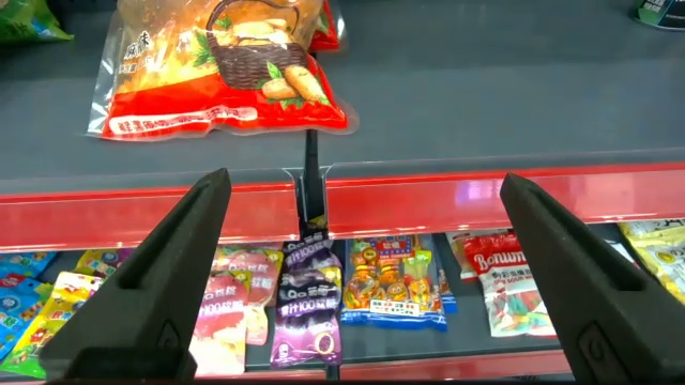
The image puts the surface at 316,222 at a depth of 24.1 cm.
From where the picture was taken, the surface at 472,106 is about 26.6 cm away.
From where the picture was taken, the surface at 346,120 is about 24.8 cm away.
Measured from the camera, the surface at 658,49 is 32.5 cm away.
The distance separating the surface at 316,222 and the surface at 472,106 is roughly 14.7 cm.
The segment joining the surface at 125,342 and the surface at 346,120 has a length of 20.5 cm.
In this image, the depth of the surface at 321,197 is roughly 22.7 cm.
From the camera's viewpoint, the closer of the surface at 125,342 and the surface at 400,326 is the surface at 125,342.
